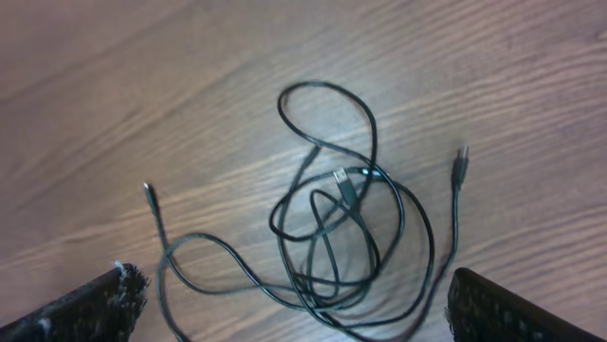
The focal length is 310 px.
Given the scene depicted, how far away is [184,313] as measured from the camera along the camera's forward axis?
1.225ft

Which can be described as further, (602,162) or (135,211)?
(135,211)

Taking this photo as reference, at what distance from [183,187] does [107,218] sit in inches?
4.44

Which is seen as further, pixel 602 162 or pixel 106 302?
pixel 602 162

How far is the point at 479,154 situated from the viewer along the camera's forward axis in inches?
12.83

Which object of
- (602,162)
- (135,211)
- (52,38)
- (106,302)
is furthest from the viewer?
(52,38)

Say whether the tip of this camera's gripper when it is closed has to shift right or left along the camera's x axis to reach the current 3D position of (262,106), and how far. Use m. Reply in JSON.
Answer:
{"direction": "left", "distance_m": 0.045}

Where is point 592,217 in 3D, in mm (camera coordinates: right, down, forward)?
(294, 48, 308)

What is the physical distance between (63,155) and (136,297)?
0.415 metres

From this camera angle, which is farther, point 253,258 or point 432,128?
point 253,258

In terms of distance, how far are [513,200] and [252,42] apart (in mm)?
339

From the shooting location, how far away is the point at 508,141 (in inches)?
12.66

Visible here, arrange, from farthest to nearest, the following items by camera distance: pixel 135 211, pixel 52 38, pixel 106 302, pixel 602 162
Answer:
1. pixel 52 38
2. pixel 135 211
3. pixel 602 162
4. pixel 106 302

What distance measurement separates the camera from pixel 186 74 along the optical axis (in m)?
0.380

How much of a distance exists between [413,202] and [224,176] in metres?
0.219

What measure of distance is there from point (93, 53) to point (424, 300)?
19.97 inches

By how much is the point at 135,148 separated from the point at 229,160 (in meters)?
0.127

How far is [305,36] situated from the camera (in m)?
0.358

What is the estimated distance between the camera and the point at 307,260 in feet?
1.153

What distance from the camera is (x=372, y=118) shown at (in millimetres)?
343

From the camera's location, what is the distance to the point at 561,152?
0.314m

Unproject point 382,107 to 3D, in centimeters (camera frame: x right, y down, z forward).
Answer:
(9.1, -6.8, 34.3)

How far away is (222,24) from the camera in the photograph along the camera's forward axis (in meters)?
0.375

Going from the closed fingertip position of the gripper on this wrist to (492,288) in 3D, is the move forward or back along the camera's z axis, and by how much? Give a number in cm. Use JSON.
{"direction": "back", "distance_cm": 1.8}

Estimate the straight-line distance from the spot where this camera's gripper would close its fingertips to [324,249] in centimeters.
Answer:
26.1

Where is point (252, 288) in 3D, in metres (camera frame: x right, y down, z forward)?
(-0.056, 0.140, 0.361)

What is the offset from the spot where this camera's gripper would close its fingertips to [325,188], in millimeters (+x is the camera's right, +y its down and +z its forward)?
(29, -13, 256)
